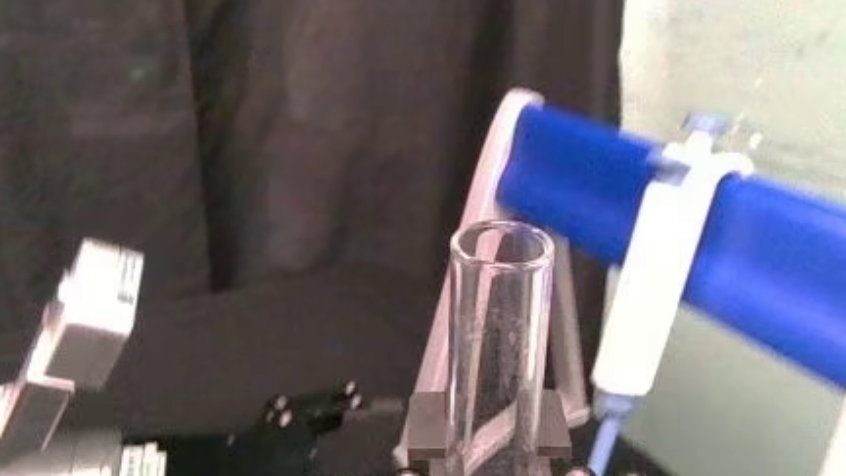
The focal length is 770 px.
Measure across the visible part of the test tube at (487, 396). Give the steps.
Actual size ≈ 1.7 cm
Edges: (449, 396), (541, 397)
Apparent size = √((541 - 449)² + (397 - 396)²) = 92 px
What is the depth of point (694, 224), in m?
0.36
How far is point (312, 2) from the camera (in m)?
0.77
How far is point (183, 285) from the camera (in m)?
0.79
